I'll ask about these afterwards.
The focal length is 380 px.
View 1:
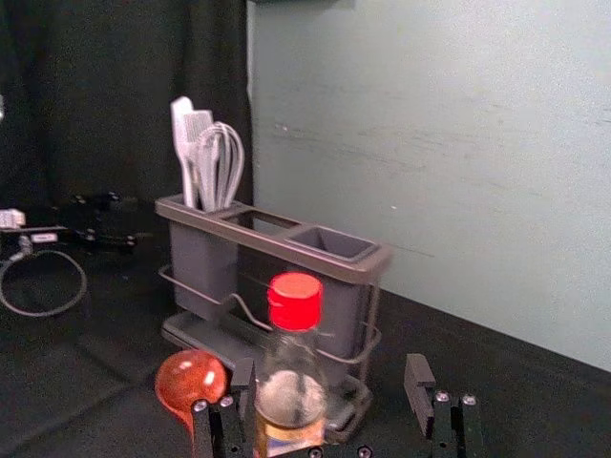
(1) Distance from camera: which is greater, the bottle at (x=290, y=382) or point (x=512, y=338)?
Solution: Point (x=512, y=338)
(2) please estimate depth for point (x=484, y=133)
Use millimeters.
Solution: 705 millimeters
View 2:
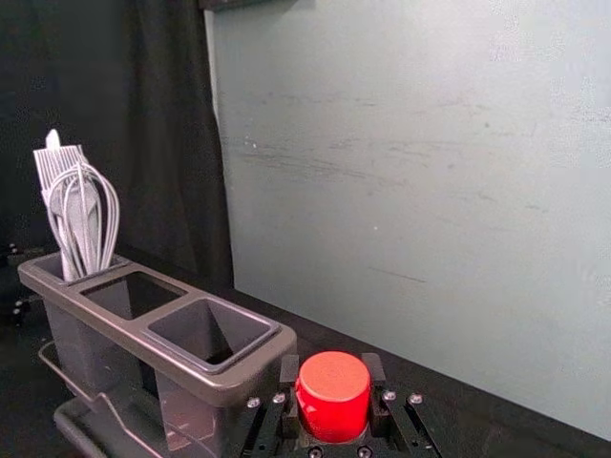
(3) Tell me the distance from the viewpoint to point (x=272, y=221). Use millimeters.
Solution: 917 millimeters
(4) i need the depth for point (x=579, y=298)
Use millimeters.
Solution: 576 millimeters
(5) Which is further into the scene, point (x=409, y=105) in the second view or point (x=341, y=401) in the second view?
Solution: Point (x=409, y=105) in the second view
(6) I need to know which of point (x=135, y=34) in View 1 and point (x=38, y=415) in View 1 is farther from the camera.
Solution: Point (x=135, y=34) in View 1
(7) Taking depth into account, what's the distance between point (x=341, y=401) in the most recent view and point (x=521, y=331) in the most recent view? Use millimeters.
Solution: 640 millimeters
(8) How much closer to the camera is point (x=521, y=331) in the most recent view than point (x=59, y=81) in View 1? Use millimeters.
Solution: 109 millimeters
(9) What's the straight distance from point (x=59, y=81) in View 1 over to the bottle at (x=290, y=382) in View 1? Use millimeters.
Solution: 829 millimeters
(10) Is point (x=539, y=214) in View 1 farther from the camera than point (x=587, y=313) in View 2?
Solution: Yes
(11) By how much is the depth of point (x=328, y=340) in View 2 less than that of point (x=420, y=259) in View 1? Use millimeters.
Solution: 379 millimeters
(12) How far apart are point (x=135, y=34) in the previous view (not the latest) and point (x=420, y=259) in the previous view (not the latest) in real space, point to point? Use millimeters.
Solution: 801 millimeters
